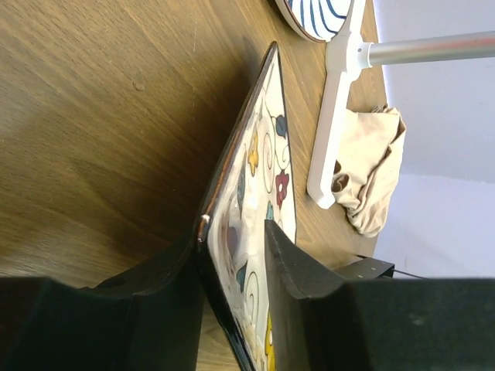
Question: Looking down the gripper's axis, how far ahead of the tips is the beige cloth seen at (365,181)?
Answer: 247 mm

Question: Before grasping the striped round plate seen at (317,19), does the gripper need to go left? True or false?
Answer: false

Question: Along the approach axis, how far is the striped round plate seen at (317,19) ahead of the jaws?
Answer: 247 mm

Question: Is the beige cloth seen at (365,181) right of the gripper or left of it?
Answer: right

